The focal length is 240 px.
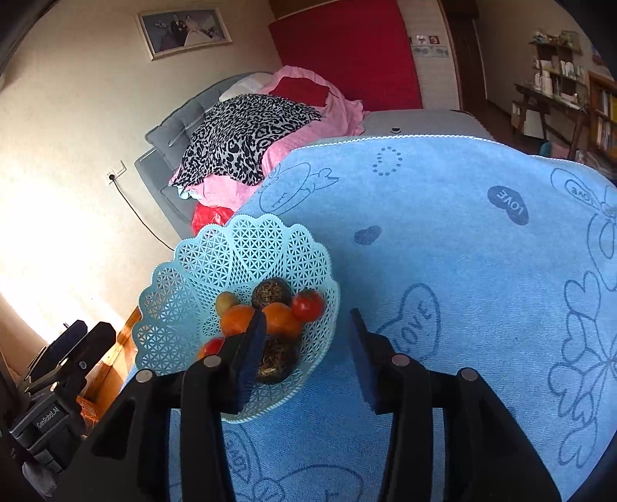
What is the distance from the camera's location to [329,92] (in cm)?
168.4

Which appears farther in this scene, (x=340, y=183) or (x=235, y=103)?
(x=235, y=103)

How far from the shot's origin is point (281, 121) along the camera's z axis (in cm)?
108.8

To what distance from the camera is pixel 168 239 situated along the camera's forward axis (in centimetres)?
164.6

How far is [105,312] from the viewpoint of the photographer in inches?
47.14

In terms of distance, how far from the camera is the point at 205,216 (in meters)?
1.414

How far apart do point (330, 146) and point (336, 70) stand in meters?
3.076

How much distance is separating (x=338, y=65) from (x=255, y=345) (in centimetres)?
349.1

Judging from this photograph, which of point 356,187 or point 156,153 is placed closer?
point 356,187

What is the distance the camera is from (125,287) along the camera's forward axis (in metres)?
1.348

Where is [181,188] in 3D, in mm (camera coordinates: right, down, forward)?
(-825, -436, 1371)

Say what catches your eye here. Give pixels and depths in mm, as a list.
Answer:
- blue towel (463, 251): 216 mm
- basket (181, 294): 257 mm

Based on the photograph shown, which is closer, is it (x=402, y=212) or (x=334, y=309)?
(x=334, y=309)

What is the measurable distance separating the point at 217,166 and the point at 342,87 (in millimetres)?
2558

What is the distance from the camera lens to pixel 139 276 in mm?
1446

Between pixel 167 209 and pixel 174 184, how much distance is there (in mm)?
224

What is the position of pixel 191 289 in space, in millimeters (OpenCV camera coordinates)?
(-140, 42, 264)

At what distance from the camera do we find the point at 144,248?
4.812ft
